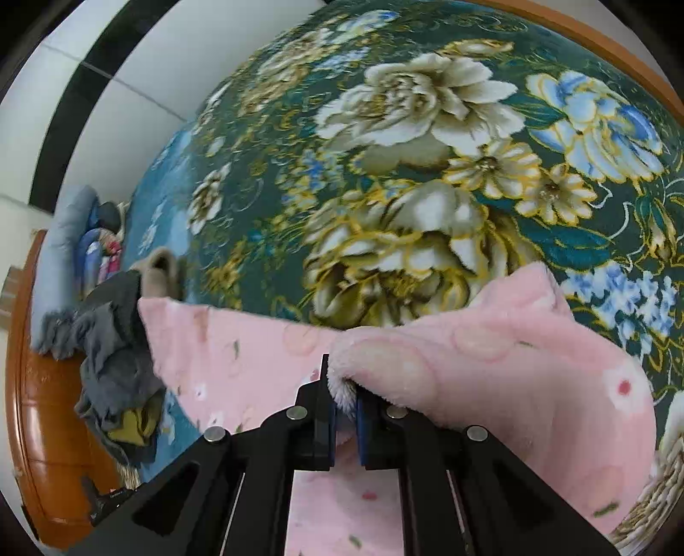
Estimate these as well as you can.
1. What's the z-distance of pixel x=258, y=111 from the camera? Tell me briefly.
About 46 centimeters.
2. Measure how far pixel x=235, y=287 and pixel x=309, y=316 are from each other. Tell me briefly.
Around 14 centimeters, point to point.
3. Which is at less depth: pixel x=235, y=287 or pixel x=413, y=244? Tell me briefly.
Pixel x=413, y=244 is closer to the camera.
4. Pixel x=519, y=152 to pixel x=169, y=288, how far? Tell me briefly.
Estimated: 55 centimeters.
